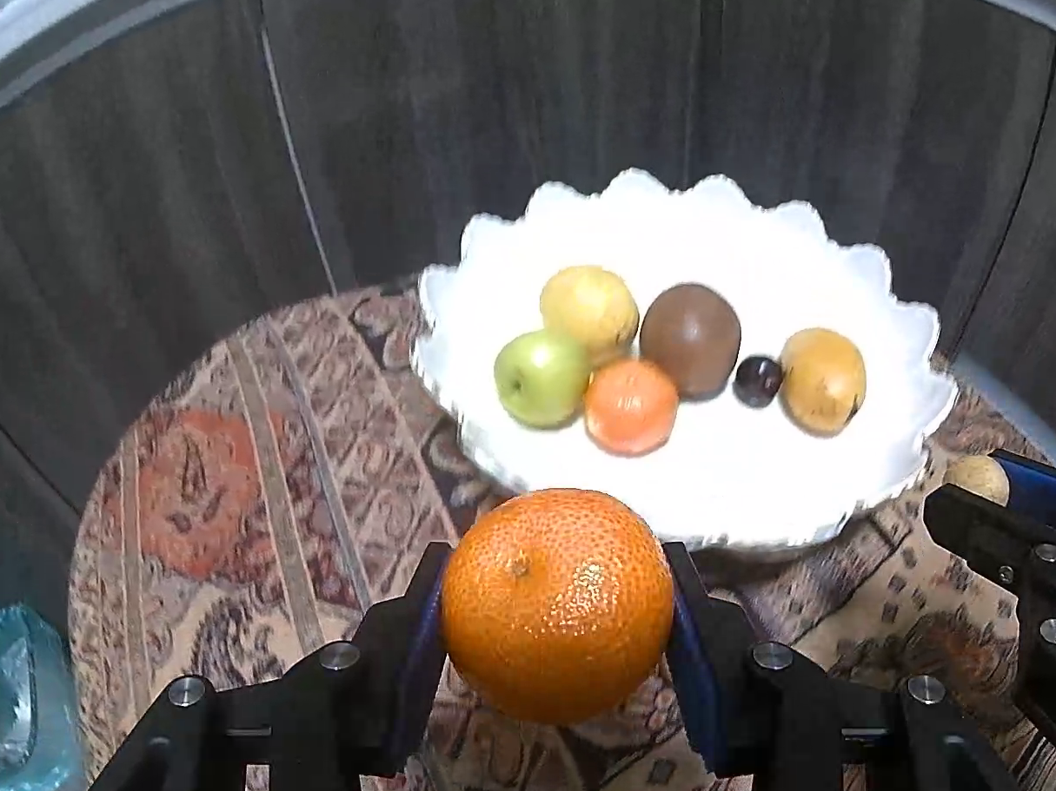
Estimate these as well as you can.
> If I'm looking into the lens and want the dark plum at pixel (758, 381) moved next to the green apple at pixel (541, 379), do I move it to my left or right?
Right
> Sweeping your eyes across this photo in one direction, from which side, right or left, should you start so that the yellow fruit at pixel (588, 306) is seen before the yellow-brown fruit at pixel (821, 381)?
Left
